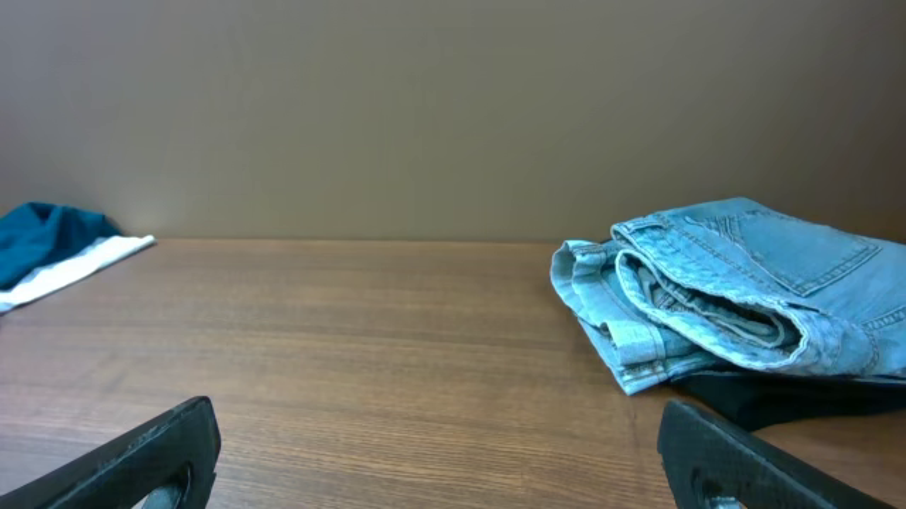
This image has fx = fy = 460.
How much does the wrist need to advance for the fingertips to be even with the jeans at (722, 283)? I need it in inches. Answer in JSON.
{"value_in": 9.6}
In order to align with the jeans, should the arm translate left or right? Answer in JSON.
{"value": "right"}
